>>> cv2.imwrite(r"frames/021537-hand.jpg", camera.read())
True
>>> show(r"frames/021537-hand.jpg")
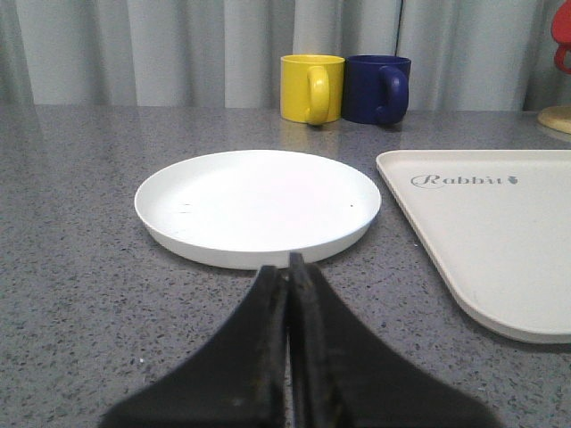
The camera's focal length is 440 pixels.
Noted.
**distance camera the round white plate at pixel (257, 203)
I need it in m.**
0.358 metres.

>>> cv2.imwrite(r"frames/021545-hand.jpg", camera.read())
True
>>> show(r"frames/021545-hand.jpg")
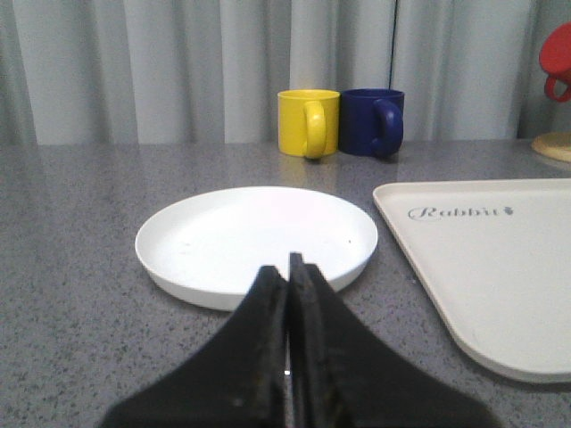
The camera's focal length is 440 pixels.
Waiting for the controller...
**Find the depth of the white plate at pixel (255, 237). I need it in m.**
0.372 metres.

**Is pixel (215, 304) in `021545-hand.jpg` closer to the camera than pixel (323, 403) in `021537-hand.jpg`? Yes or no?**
No.

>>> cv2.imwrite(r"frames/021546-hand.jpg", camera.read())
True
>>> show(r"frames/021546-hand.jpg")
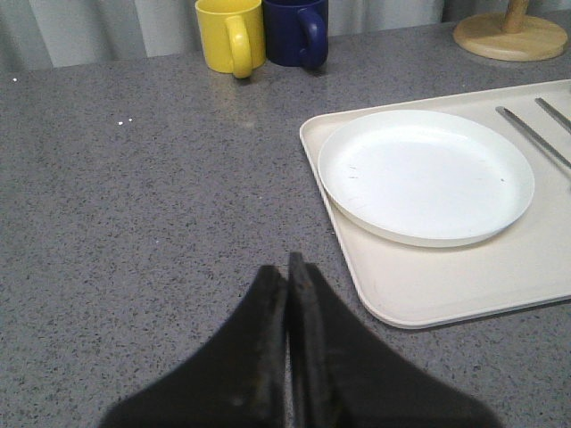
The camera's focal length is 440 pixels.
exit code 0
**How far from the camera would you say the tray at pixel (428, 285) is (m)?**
0.318 metres.

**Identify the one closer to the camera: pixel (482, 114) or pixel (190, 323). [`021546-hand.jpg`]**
Pixel (190, 323).

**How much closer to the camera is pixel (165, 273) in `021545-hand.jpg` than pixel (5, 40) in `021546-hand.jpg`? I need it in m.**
0.326 metres.

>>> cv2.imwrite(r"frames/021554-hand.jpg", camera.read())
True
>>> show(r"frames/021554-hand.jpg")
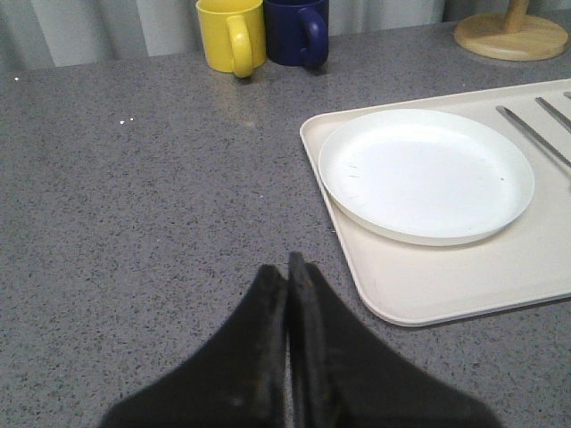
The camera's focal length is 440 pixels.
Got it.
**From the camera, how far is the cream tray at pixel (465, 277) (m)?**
0.322 metres.

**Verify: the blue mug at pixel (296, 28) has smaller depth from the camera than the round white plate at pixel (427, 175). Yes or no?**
No.

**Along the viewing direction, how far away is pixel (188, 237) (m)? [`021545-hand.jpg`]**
0.369 metres.

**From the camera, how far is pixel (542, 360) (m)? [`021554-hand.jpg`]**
0.273 metres.

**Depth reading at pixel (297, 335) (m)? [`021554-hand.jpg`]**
0.100 metres.

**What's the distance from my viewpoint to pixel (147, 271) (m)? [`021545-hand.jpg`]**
0.320 metres.

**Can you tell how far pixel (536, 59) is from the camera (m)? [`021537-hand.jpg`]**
0.652 metres.

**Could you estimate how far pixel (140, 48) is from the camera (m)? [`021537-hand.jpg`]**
0.636 metres.

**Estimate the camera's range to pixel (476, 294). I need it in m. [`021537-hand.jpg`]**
0.247 metres.

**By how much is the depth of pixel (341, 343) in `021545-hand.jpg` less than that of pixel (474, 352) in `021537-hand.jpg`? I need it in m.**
0.132 metres.

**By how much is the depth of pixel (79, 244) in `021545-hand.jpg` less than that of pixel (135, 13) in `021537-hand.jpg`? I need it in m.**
0.255 metres.

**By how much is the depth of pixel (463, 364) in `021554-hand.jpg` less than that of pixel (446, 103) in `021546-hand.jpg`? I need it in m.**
0.222 metres.

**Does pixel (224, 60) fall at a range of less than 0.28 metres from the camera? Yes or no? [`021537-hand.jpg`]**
No.

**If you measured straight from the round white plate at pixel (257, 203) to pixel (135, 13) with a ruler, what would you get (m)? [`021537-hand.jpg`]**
0.412 metres.

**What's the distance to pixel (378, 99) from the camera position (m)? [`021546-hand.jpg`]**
0.524 metres.

